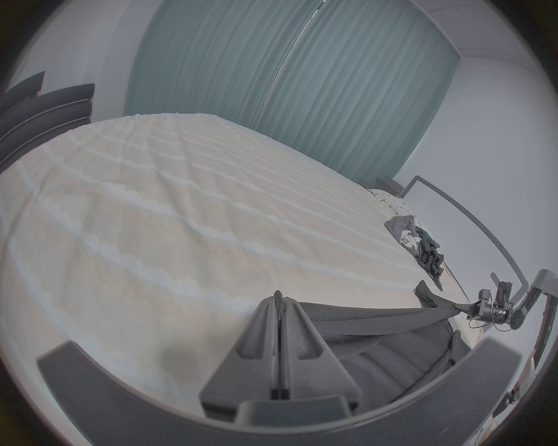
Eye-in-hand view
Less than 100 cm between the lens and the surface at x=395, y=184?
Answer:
Nope.
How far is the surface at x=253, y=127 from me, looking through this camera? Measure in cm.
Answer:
The depth is 132.8 cm.
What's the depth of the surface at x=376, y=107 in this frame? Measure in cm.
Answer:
The depth is 115.6 cm.
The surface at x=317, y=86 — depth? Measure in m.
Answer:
Around 1.101 m.
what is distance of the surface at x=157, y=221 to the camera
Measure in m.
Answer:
It's about 0.143 m away.
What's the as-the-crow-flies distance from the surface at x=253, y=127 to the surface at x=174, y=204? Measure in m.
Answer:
roughly 1.482 m
